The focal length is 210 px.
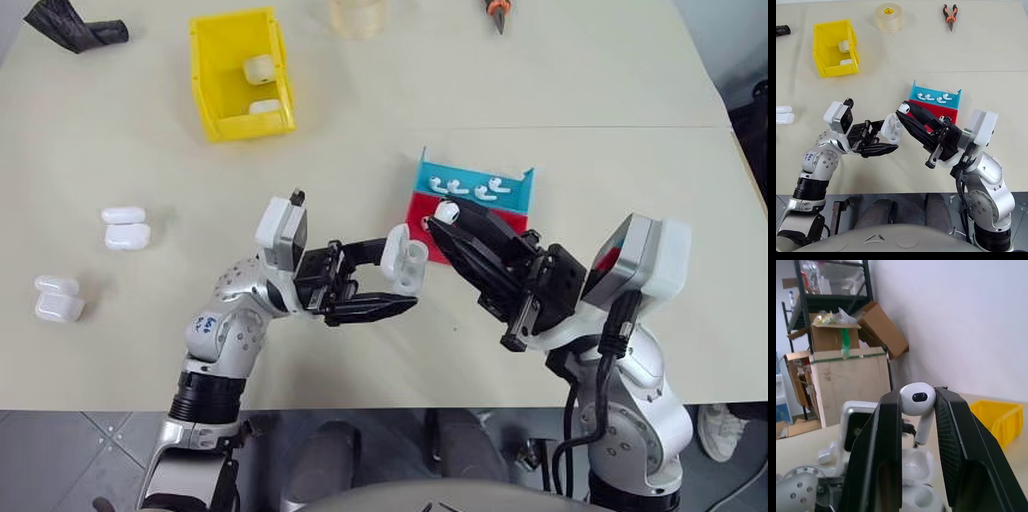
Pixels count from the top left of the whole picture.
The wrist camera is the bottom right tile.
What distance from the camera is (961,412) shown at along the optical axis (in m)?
0.072

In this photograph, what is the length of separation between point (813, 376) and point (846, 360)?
195 millimetres

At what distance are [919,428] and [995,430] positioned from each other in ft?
1.197

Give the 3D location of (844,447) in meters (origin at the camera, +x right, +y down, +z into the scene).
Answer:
(-0.059, 0.064, 0.216)

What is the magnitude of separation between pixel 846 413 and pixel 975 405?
44.8 centimetres

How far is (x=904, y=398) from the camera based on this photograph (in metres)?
0.098

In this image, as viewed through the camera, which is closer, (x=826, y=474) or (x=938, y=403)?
(x=938, y=403)

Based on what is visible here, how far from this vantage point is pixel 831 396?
1119mm

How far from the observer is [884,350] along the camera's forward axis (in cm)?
127.9

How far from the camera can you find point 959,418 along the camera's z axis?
0.229 feet

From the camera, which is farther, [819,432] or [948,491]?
[819,432]

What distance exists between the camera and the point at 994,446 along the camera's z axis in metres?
0.063

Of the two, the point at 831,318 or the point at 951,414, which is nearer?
the point at 951,414

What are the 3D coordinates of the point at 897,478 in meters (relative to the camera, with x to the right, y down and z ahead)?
(-0.001, 0.027, 0.062)

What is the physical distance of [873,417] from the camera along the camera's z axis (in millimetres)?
73

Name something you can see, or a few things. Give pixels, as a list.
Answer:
- black shelving rack (832,307)
- plain white wall (993,328)

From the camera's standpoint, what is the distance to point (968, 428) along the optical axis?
0.066 m

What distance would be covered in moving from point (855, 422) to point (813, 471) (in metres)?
0.108
